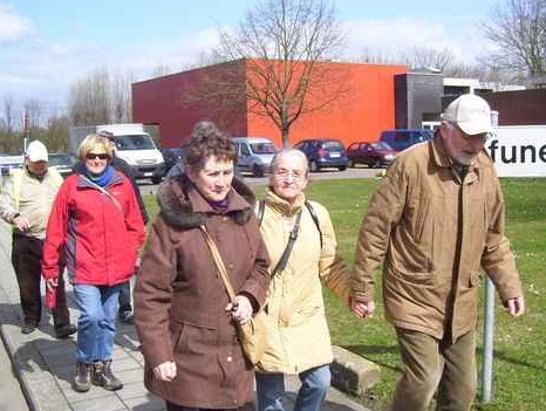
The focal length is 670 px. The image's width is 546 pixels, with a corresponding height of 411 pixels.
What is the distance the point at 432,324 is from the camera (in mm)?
3284

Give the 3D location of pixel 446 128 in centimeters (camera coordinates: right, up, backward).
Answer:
(86, 38, -333)

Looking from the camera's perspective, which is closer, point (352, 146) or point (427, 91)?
point (352, 146)

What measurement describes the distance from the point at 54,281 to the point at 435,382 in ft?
9.54

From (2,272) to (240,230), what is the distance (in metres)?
8.32

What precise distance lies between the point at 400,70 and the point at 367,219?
1911 inches

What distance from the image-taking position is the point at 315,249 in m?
3.56

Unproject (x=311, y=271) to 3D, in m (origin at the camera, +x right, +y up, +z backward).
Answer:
(0.20, -0.35, -3.54)

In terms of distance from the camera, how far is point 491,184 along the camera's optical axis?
135 inches

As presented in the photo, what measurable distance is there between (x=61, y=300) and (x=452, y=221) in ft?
13.7

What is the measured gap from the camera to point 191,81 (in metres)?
47.3

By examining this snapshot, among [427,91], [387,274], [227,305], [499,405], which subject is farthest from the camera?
[427,91]

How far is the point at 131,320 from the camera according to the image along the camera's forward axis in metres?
6.77

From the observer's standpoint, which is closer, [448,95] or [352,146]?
[352,146]

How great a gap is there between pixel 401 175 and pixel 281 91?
36.0m

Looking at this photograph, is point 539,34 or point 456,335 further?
point 539,34

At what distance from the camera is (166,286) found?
283 cm

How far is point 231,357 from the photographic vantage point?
2.90 meters

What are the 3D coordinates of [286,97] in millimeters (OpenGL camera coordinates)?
(798, 6414, -39592)

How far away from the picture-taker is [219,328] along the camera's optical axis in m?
2.88

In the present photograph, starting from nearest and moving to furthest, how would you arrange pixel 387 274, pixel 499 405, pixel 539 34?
pixel 387 274 → pixel 499 405 → pixel 539 34

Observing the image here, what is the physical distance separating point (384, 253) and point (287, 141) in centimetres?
3676

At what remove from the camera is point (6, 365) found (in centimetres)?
613
